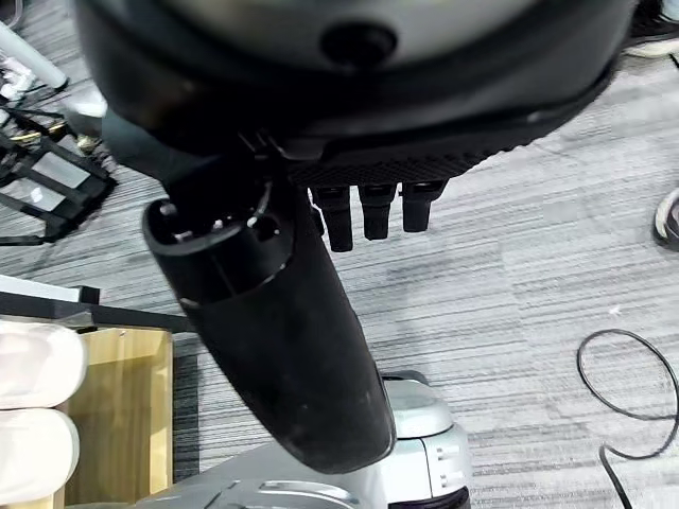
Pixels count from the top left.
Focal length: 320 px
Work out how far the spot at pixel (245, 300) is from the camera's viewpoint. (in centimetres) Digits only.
6.3

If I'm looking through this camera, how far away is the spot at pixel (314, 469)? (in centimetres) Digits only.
10.2

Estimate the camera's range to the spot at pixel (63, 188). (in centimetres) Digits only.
79.4

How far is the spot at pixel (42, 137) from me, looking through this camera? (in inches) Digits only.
32.5

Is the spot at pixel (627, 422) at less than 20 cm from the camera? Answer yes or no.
No

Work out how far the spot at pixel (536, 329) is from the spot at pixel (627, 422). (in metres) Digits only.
0.173

